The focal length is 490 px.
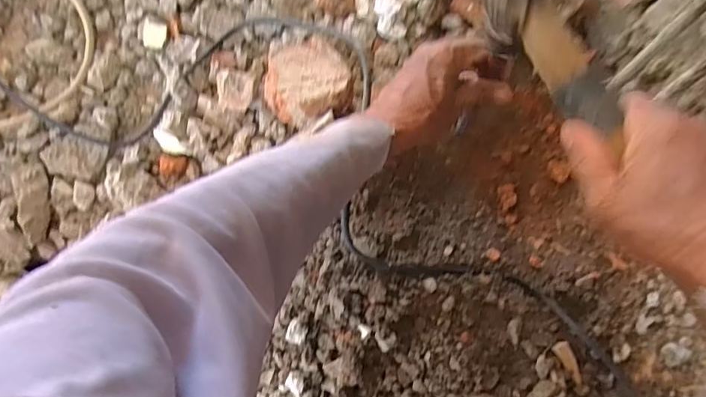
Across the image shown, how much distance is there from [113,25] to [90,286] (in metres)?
0.487

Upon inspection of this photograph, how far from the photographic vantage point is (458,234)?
51.5 cm

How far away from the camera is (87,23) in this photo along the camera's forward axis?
0.581 meters

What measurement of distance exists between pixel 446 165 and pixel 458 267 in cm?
12.6

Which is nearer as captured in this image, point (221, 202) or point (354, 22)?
point (221, 202)

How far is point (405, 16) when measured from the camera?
1.745 ft

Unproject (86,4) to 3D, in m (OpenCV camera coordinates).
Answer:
(-0.317, -0.231, 0.584)

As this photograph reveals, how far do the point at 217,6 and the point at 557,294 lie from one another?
19.27 inches

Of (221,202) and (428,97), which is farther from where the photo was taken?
(428,97)

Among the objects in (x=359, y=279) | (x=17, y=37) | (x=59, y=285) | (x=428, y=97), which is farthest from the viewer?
(x=17, y=37)

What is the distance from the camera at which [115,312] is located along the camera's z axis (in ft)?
0.639

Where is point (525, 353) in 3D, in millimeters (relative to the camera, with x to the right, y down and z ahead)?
(164, 147, 469)

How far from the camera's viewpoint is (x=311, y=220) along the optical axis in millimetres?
323

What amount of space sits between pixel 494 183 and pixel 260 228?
1.213ft

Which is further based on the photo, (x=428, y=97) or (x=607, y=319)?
(x=607, y=319)

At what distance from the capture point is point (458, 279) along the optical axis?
1.561 ft

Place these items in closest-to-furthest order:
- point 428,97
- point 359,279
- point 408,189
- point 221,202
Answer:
point 221,202 → point 428,97 → point 359,279 → point 408,189

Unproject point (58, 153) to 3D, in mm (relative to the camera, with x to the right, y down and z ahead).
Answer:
(-322, -50, 535)

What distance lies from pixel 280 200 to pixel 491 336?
28.3 cm

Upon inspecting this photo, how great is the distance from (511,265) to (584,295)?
80mm

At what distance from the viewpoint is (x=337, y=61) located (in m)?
0.507

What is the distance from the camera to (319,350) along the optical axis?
463 mm

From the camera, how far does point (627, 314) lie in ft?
1.686
